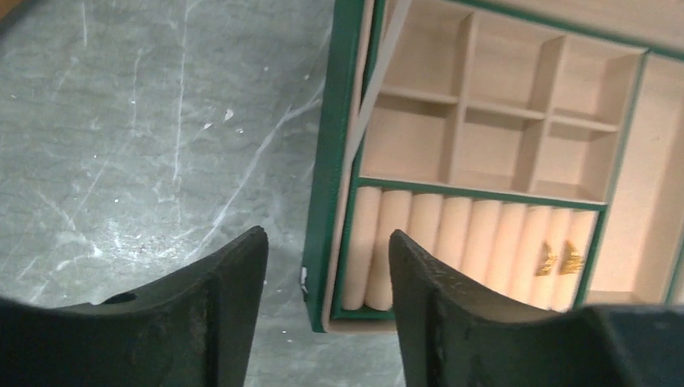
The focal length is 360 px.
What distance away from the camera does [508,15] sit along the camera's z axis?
165mm

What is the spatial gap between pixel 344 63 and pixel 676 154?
0.719 ft

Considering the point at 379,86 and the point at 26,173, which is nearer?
the point at 379,86

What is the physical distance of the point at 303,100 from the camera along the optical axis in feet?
0.68

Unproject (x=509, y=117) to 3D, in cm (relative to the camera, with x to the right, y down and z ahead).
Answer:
(9.0, -4.1, 19.1)

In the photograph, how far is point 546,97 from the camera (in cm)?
18.6

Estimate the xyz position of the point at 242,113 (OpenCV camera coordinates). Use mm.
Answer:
(-56, -45, 202)

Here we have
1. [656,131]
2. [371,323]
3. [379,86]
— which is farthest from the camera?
[656,131]

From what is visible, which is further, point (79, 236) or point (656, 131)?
point (656, 131)

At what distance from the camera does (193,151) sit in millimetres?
199

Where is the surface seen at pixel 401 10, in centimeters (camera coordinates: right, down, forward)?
(2.5, -7.9, 15.3)

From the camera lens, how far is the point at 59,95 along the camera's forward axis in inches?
7.11

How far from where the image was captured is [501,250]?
192 mm

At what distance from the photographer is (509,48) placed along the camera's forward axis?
18.3 cm

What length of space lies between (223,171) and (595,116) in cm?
21.5

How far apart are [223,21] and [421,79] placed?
0.11 m

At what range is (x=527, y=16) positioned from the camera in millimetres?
167

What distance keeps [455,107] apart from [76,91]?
0.633ft

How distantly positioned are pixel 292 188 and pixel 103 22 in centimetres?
12.9

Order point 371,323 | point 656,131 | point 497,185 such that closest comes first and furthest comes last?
point 371,323
point 497,185
point 656,131

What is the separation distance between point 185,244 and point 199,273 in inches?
4.97

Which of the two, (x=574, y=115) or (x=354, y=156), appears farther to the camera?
(x=574, y=115)

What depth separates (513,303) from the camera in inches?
2.98
